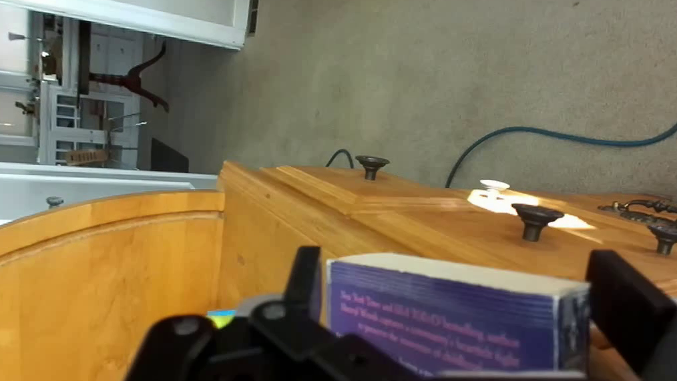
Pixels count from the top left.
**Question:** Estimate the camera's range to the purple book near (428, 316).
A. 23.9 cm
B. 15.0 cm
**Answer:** B

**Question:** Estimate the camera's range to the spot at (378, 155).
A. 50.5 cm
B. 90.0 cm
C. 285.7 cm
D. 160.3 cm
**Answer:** D

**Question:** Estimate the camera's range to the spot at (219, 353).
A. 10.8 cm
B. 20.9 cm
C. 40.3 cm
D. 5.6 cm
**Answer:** A

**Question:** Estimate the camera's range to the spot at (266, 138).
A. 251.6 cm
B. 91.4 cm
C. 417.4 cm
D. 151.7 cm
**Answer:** A

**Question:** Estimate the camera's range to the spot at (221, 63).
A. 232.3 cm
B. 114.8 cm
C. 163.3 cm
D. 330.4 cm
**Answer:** D

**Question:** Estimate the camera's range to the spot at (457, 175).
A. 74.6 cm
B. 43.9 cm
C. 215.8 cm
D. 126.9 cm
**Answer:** D

